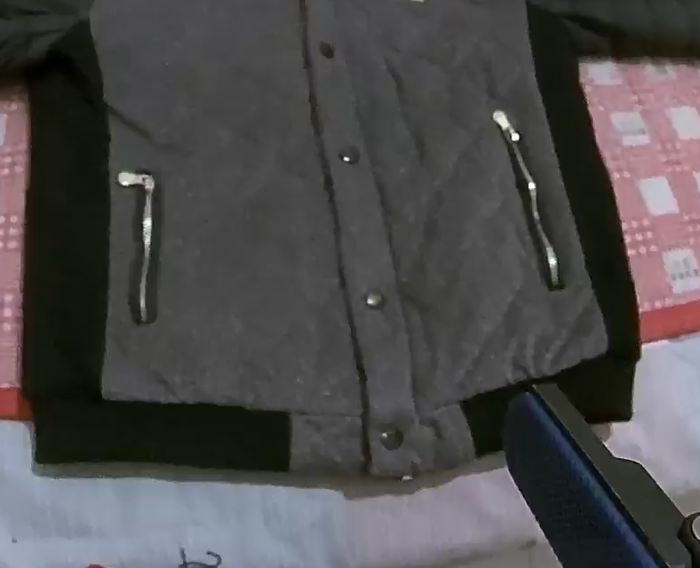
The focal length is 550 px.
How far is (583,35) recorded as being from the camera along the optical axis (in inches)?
20.45

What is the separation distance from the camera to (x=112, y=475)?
1.192 feet

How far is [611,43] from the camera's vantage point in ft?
1.74

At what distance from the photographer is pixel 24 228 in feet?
1.35

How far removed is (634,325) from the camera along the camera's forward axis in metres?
0.39

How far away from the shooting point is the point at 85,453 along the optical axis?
35.2 cm

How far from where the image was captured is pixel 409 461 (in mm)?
366

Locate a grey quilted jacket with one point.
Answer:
(275, 125)

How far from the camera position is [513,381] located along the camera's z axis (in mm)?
381
